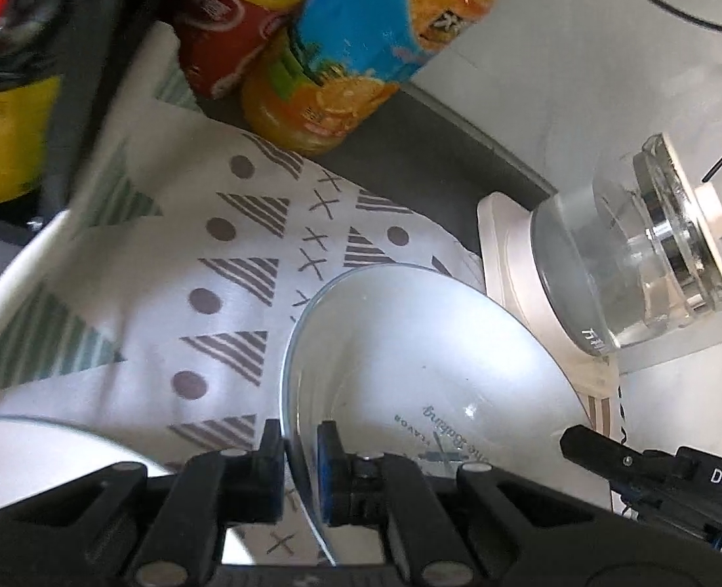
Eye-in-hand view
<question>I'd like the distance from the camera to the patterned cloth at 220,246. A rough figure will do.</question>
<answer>27 cm</answer>
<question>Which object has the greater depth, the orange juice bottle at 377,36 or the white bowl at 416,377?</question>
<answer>The orange juice bottle</answer>
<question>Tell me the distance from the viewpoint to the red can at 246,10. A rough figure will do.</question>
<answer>24 cm</answer>
